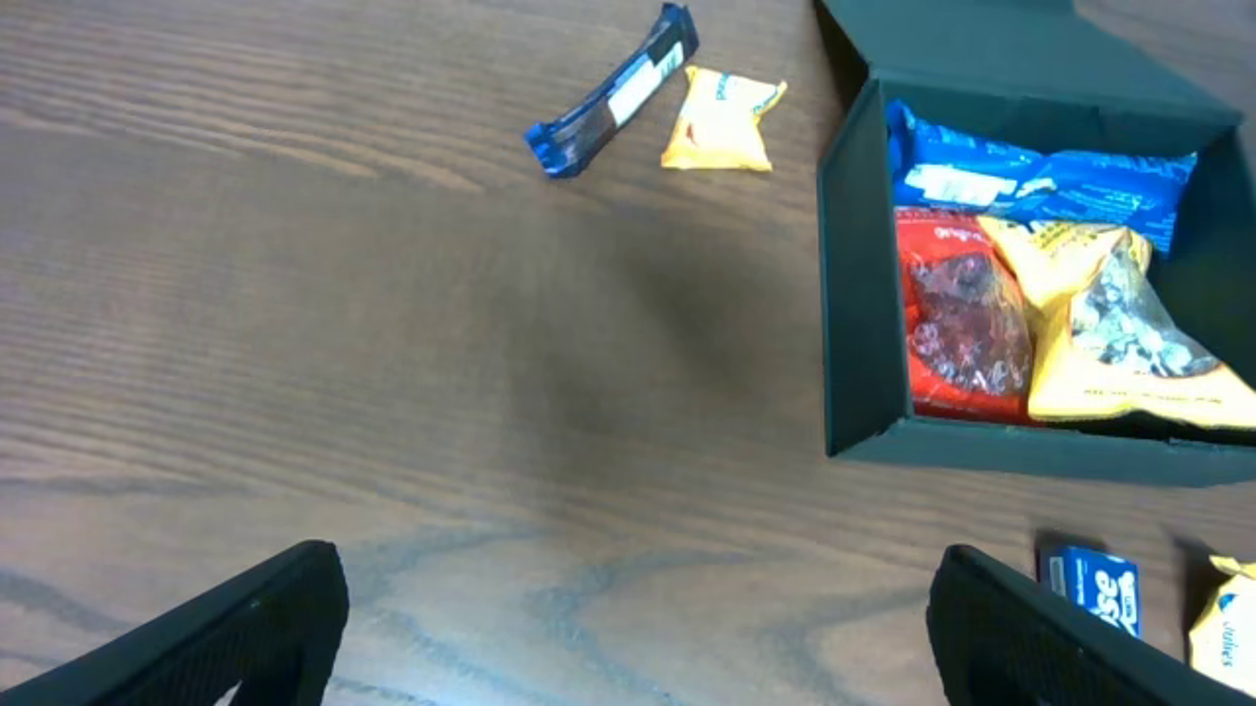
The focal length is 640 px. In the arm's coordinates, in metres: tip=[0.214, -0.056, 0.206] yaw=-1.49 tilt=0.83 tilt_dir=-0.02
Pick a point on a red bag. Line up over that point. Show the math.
Red bag: at (970, 350)
Spot straight below the gripper: (580, 591)
Offset right in the picture: about 0.186 m
Offset up in the picture: about 0.112 m
Picture right, in the arm's axes = (cos(yaw), sin(yaw)) = (cos(-1.49), sin(-1.49)) = (0.081, -0.997)
Picture up, in the arm's axes = (-sin(yaw), cos(yaw)) = (0.997, 0.081)
Move = offset right * picture right + offset up * picture up = 0.186 * (0.081, -0.997) + 0.112 * (0.997, 0.081) = (0.127, -0.176) m
Goal = tip + move = (0.214, -0.056) + (0.127, -0.176) = (0.341, -0.232) m
Length of the move = sqrt(0.127^2 + (-0.176)^2) = 0.217 m
Already lined up (within 0.02 m)? 0.217 >= 0.02, so no
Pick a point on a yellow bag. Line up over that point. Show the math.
Yellow bag: at (717, 140)
Spot straight below the gripper: (580, 591)
Offset right in the picture: about 0.068 m
Offset up in the picture: about 0.243 m
Picture right, in the arm's axes = (cos(yaw), sin(yaw)) = (cos(-1.49), sin(-1.49)) = (0.081, -0.997)
Picture up, in the arm's axes = (-sin(yaw), cos(yaw)) = (0.997, 0.081)
Move = offset right * picture right + offset up * picture up = 0.068 * (0.081, -0.997) + 0.243 * (0.997, 0.081) = (0.248, -0.048) m
Goal = tip + move = (0.214, -0.056) + (0.248, -0.048) = (0.462, -0.104) m
Length of the move = sqrt(0.248^2 + (-0.048)^2) = 0.253 m
Already lined up (within 0.02 m)? 0.253 >= 0.02, so no
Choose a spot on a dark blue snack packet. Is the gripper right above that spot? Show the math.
Dark blue snack packet: at (564, 140)
Spot straight below the gripper: (580, 591)
Offset right in the picture: about -0.019 m
Offset up in the picture: about 0.235 m
Picture right, in the arm's axes = (cos(yaw), sin(yaw)) = (cos(-1.49), sin(-1.49)) = (0.081, -0.997)
Picture up, in the arm's axes = (-sin(yaw), cos(yaw)) = (0.997, 0.081)
Move = offset right * picture right + offset up * picture up = -0.019 * (0.081, -0.997) + 0.235 * (0.997, 0.081) = (0.233, 0.038) m
Goal = tip + move = (0.214, -0.056) + (0.233, 0.038) = (0.447, -0.018) m
Length of the move = sqrt(0.233^2 + 0.038^2) = 0.236 m
Lined up (within 0.02 m)? 0.236 >= 0.02, so no
